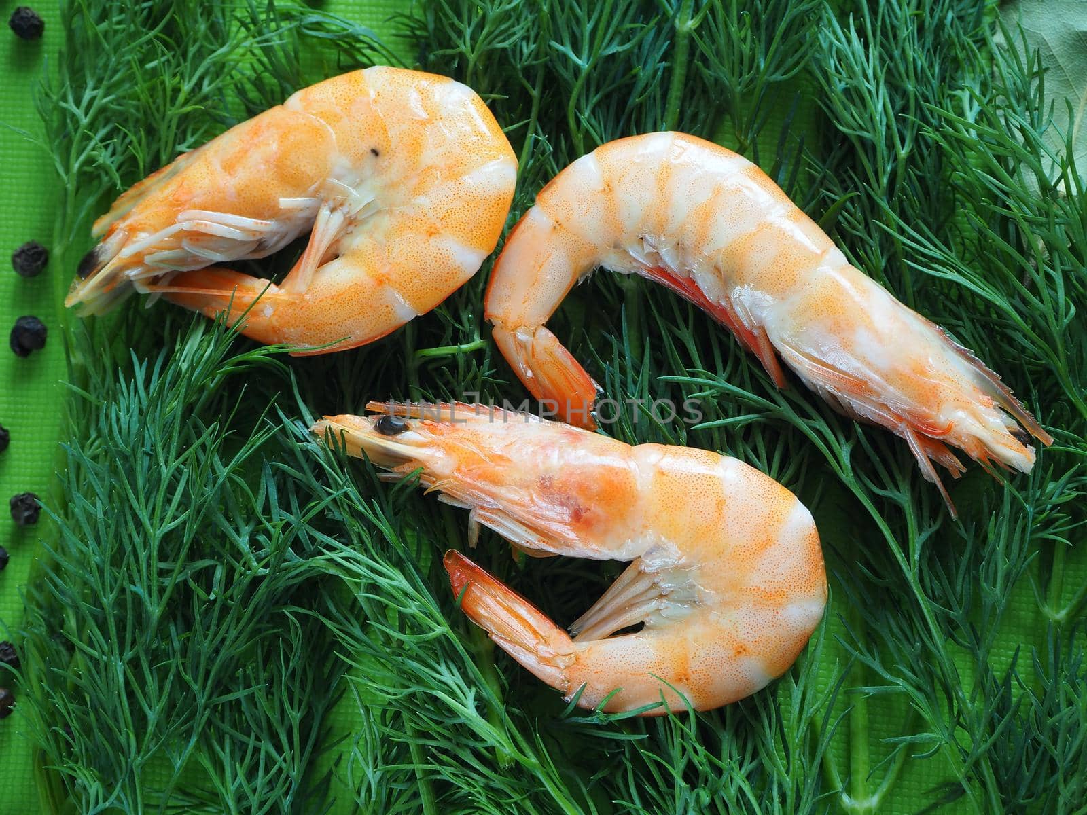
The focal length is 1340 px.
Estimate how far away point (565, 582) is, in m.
0.18
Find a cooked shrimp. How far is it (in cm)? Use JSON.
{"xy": [742, 289], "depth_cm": 17.9}
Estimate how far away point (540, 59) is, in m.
0.19
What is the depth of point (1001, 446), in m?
0.17
